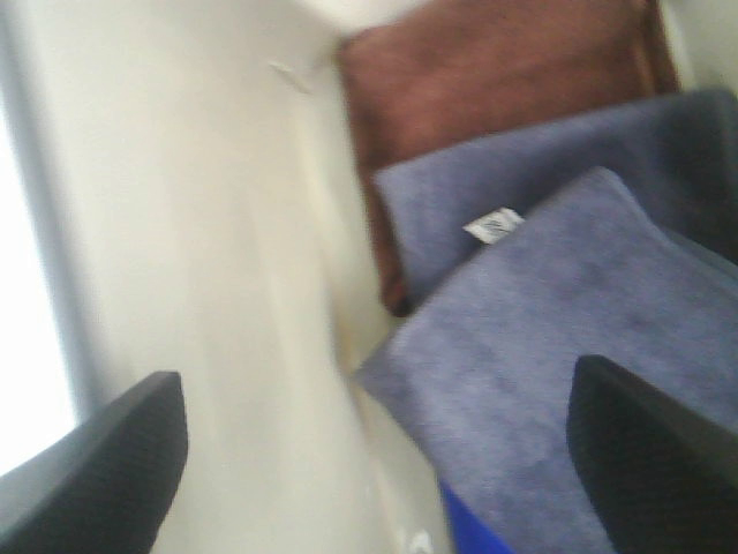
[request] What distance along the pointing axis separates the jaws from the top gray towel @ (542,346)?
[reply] ~11.7 cm
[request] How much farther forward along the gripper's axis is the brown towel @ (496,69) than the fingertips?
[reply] ~21.5 cm
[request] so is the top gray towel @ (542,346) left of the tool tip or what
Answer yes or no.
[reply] no
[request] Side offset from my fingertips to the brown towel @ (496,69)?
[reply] 7.1 cm right
